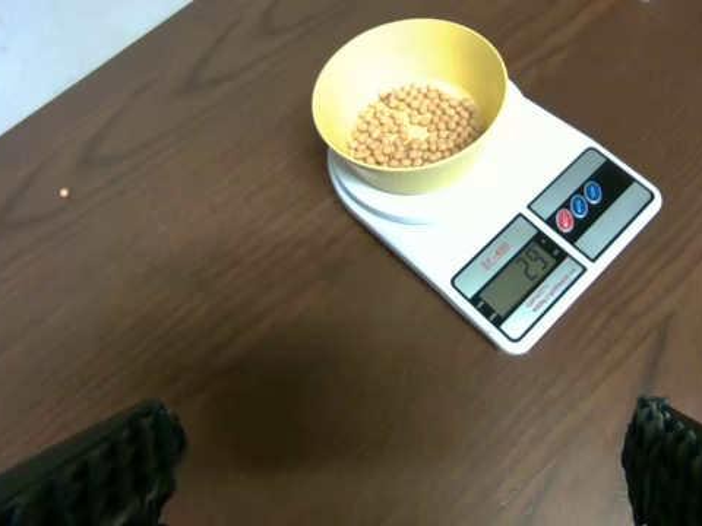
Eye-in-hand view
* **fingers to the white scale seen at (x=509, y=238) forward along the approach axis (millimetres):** 209
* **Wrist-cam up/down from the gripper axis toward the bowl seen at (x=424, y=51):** up
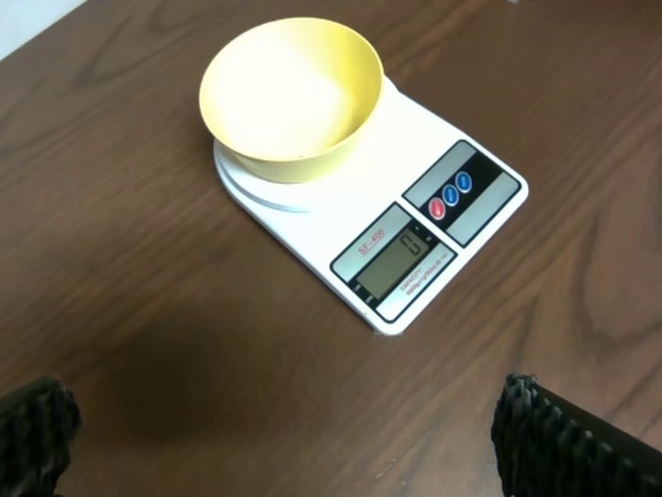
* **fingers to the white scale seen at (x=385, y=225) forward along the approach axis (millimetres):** 208
